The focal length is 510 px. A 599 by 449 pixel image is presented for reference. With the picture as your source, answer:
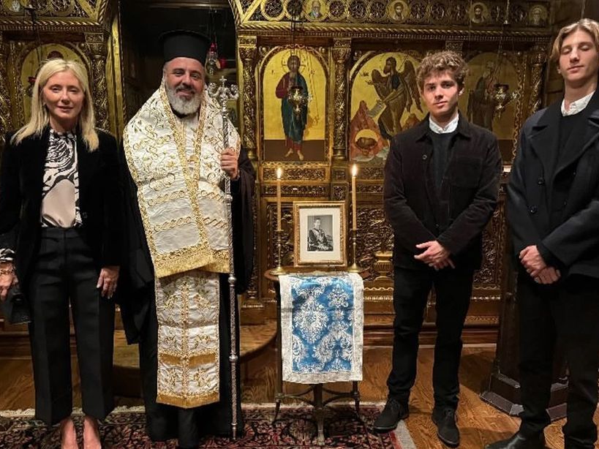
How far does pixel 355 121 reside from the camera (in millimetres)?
4300

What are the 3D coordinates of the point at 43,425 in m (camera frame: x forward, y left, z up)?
(3.00, 1.51, -1.19)

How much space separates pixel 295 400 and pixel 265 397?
0.33 m

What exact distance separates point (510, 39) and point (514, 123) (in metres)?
0.69

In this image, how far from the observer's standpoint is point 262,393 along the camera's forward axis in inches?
135

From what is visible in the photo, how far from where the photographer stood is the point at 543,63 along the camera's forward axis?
4.25 m

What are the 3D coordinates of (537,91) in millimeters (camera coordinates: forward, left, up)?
(4305, -2000, 1120)

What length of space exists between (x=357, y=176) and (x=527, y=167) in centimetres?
190

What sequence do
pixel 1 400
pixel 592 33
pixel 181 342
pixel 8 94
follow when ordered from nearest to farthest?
1. pixel 592 33
2. pixel 181 342
3. pixel 1 400
4. pixel 8 94

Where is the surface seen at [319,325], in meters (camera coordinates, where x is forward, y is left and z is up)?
(2.74, -0.11, -0.54)

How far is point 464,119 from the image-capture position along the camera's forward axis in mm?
2745

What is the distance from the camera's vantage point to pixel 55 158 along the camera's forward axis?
2.40 metres

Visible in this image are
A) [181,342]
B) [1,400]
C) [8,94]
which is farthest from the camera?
[8,94]

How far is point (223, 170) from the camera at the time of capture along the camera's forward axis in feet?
8.51

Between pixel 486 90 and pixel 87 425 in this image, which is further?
pixel 486 90

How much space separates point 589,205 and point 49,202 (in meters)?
2.45

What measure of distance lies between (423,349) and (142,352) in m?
2.42

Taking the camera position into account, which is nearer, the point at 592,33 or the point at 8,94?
the point at 592,33

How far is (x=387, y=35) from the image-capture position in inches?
161

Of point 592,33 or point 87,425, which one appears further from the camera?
point 87,425

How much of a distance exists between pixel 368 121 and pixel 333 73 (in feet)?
1.63

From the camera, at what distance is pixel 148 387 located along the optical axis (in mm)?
2704

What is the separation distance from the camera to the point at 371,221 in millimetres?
4329
